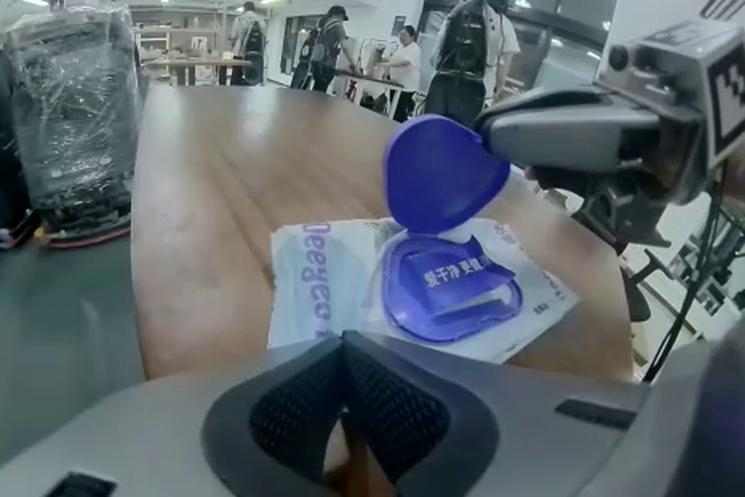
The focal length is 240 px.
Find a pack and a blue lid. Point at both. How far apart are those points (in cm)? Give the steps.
Pack: at (312, 286), depth ≈ 12.3 cm
Blue lid: at (445, 171), depth ≈ 14.1 cm
Offset in the image plane ≈ 10.2 cm
Depth offset = 14.1 - 12.3 = 1.8 cm
Straight-line distance = √(offset in the image plane² + depth offset²) = √(10.2² + 1.8²) = 10.4 cm
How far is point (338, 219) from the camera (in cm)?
19.5
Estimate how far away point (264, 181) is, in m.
0.222
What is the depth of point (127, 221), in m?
1.016
